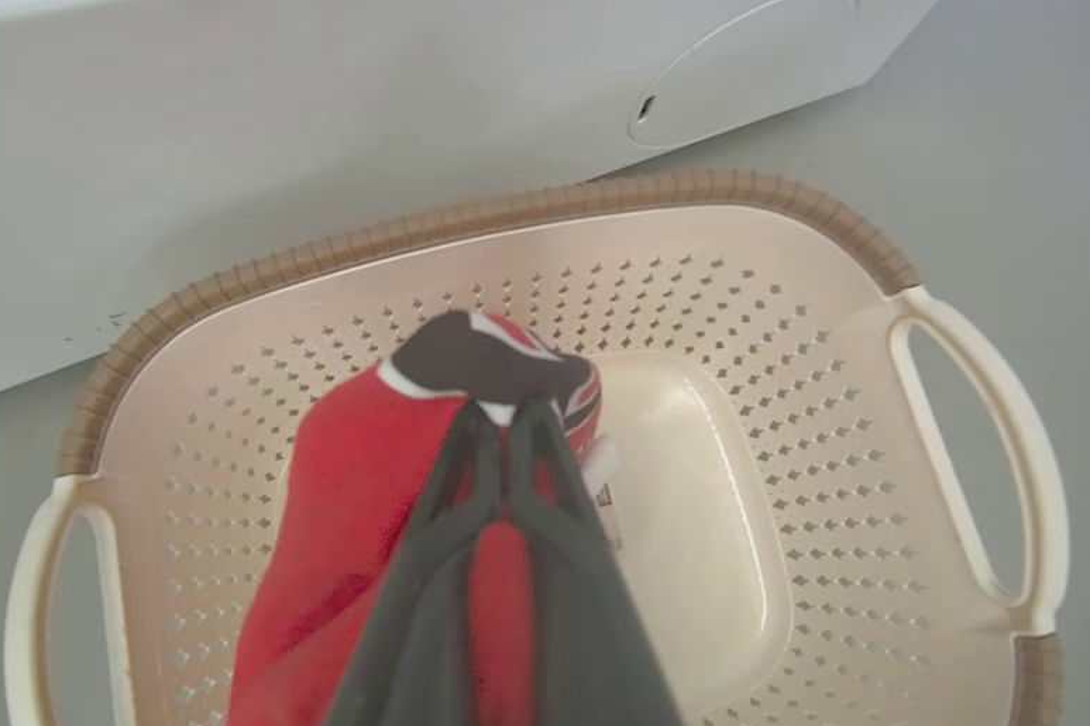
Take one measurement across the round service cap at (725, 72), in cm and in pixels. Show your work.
Real size: about 10.2 cm
Edges: (644, 101), (850, 30)
Size in pixels = sqrt((850 - 644)^2 + (101 - 30)^2) = 218 px
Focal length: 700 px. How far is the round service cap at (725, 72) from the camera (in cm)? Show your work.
Distance = focal length * real size / size in pixels = 700 * 10.2 / 218 = 32.8 cm
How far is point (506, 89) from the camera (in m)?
0.270
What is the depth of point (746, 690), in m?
0.339
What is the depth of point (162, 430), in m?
0.267
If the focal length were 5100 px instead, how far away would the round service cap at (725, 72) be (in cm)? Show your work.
Distance = focal length * real size / size in pixels = 5100 * 10.2 / 218 = 238.6 cm
